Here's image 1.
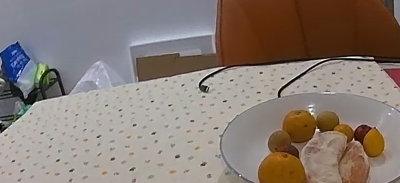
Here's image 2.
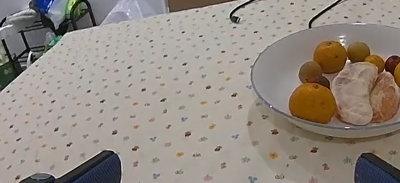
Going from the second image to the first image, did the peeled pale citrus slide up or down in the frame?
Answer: Down
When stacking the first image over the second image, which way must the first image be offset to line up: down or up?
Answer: Up
